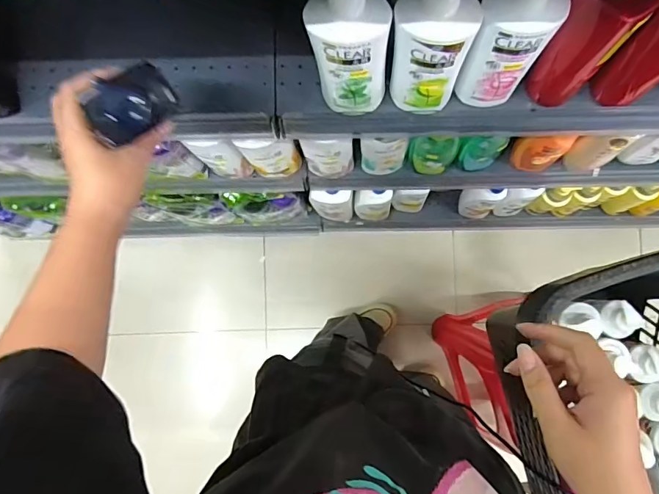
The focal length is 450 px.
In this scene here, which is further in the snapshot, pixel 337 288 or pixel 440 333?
pixel 337 288

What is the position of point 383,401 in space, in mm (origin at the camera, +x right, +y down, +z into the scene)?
(57, 159, 448)

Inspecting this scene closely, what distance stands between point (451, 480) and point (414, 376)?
873mm

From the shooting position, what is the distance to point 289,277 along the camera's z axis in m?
1.434

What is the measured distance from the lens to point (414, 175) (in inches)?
38.73

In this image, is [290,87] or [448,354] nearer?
[290,87]

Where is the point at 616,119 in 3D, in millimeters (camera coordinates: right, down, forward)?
(469, -209, 703)

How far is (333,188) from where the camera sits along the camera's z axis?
1.019 metres

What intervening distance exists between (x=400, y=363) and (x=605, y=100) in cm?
98.9

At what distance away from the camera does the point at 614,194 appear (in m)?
1.034

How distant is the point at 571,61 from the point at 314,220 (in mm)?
816

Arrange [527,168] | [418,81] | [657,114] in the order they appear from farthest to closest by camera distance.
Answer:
[527,168]
[657,114]
[418,81]

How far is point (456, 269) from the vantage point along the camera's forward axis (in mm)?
1376

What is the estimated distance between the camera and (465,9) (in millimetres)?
464

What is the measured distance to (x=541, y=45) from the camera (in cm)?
48.5

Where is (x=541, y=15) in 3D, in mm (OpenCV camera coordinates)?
(218, -235, 452)

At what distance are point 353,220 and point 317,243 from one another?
0.733ft

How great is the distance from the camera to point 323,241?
145.2 cm

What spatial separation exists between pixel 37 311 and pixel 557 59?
2.082 ft

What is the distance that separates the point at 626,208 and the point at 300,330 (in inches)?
39.32

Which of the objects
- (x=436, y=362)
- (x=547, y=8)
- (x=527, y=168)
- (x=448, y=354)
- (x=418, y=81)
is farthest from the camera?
(x=436, y=362)

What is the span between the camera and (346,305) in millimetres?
1465

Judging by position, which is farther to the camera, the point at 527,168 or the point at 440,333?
the point at 440,333
